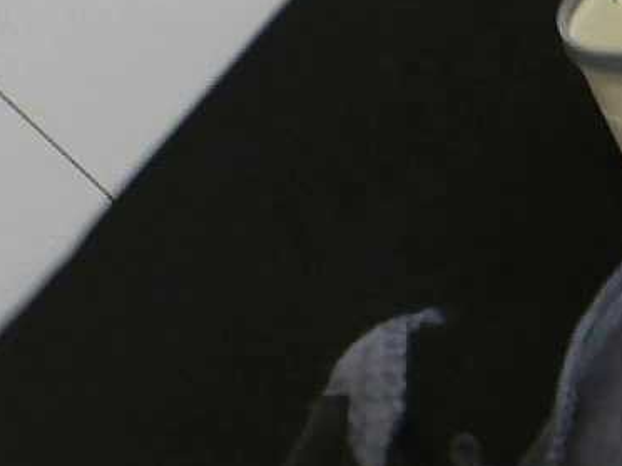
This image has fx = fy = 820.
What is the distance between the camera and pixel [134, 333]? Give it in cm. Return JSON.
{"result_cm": 83.2}
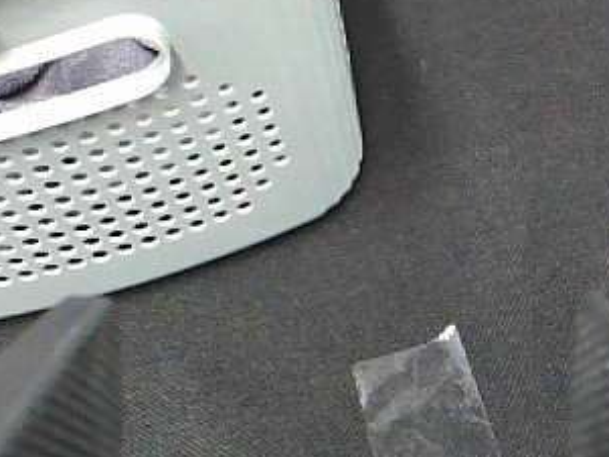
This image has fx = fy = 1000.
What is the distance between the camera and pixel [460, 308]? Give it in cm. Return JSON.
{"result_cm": 41.6}
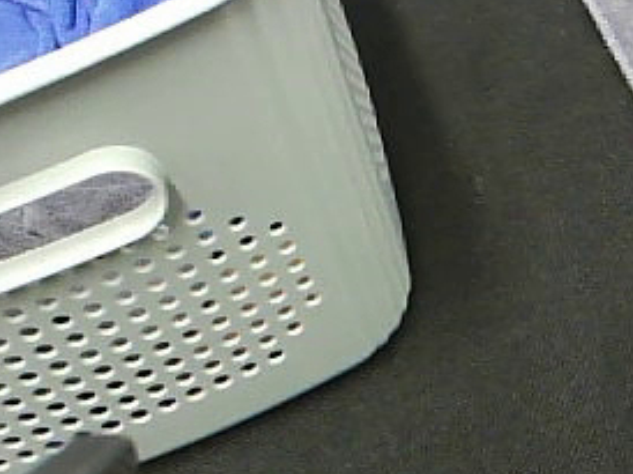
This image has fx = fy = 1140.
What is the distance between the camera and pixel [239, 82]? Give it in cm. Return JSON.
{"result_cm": 33.0}
